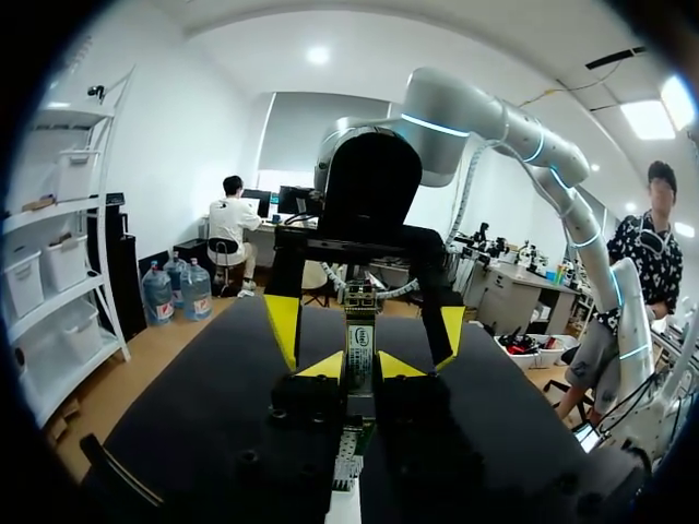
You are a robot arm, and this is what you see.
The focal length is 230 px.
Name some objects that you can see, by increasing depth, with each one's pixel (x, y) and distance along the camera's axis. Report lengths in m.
- white storage bin: [524, 361], 1.387 m
- large plastic water bottle: [196, 283], 1.436 m
- large plastic water bottle: [175, 266], 1.477 m
- gray workbench: [509, 299], 1.577 m
- gray window blind: [297, 123], 2.571 m
- black computer monitor: [263, 198], 2.691 m

